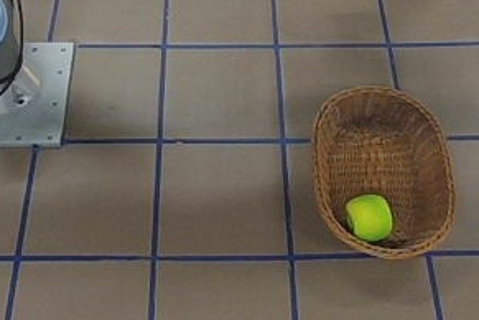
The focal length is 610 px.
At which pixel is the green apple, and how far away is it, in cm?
(369, 216), 99.8 cm
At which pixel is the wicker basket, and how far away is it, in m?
(382, 155), 1.141 m
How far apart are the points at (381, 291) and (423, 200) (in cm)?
18.5
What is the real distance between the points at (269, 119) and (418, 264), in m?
0.392
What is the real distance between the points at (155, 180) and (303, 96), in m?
0.347
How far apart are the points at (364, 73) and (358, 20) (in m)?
0.149
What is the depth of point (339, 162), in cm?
113.7
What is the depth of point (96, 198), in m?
1.120
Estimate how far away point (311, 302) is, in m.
1.022
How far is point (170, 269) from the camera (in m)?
1.054
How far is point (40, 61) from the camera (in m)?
1.257
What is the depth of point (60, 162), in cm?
116.0
